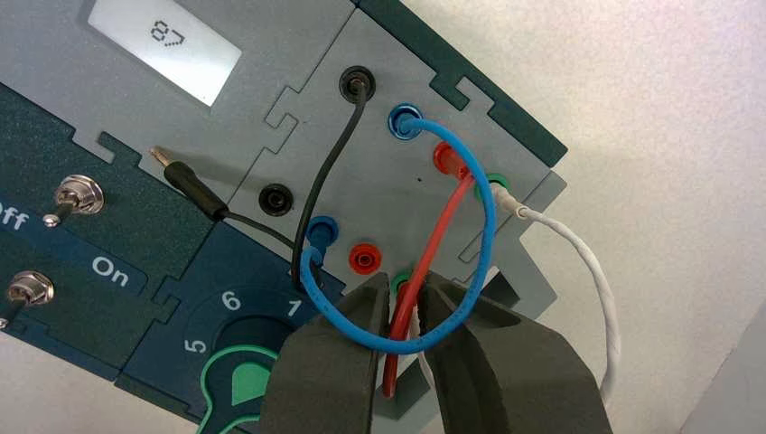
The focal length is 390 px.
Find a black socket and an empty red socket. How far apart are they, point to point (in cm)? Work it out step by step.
Black socket: at (275, 200), depth ~ 15.9 cm
Empty red socket: at (364, 258), depth ~ 17.0 cm
Difference across the image ~ 4.4 cm
Depth difference = 17.0 - 15.9 = 1.1 cm
Straight-line distance = sqrt(difference across the image**2 + depth difference**2) = sqrt(4.4**2 + 1.1**2) = 4.5 cm
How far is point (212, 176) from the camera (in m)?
0.156
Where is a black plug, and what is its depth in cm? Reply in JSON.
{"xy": [189, 177], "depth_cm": 14.2}
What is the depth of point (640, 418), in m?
0.332
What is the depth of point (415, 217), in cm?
16.5
